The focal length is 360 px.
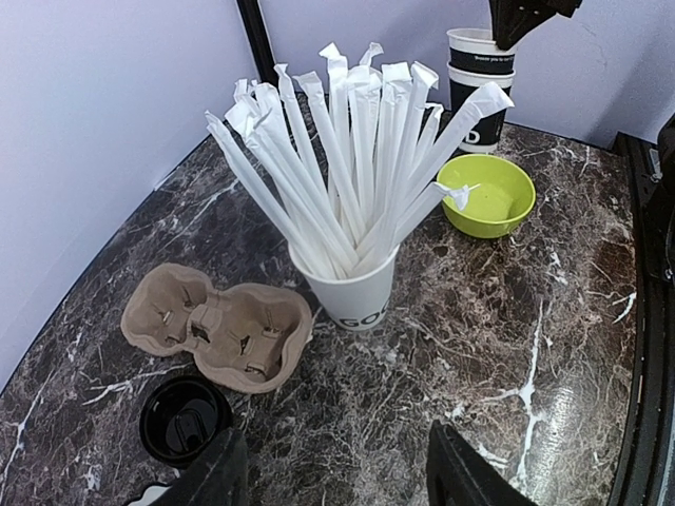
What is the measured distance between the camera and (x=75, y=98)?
408mm

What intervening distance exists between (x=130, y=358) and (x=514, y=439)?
0.411m

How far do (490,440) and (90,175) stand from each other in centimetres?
62.2

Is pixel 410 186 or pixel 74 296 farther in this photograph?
pixel 74 296

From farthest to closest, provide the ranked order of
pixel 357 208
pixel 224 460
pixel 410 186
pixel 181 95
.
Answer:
1. pixel 181 95
2. pixel 357 208
3. pixel 410 186
4. pixel 224 460

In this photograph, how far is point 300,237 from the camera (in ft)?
0.883

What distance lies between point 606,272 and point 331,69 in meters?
0.362

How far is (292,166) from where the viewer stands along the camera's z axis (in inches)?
8.49

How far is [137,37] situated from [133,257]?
0.359m

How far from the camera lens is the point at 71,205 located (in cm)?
45.5

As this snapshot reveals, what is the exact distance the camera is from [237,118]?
186 mm

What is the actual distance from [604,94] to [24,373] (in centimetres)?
99.8

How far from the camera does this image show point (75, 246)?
480 mm

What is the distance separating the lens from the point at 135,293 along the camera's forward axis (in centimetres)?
37.0

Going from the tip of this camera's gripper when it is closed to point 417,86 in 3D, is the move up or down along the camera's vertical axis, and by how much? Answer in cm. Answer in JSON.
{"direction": "up", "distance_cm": 15.1}

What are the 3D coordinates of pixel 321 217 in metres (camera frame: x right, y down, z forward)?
(-0.006, -0.026, 0.258)

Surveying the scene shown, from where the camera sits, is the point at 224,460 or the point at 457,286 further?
the point at 457,286

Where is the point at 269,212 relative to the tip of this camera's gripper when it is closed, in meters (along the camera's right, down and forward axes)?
(-0.045, -0.084, 0.166)

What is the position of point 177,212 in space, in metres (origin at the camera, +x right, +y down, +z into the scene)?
(-0.228, -0.063, 0.512)

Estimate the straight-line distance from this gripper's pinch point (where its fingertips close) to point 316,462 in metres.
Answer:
0.223

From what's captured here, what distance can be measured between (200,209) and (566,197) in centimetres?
51.0

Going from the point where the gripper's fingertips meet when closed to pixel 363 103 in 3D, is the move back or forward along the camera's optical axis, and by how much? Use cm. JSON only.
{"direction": "forward", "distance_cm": 12.3}

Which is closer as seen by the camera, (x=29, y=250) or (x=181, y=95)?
(x=29, y=250)

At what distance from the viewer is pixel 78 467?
29.0 centimetres

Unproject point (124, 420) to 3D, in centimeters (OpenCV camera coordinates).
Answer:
(-22.2, 18.0, 32.2)

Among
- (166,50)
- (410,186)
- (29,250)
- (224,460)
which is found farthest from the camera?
(166,50)

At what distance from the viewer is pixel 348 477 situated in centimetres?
26.5
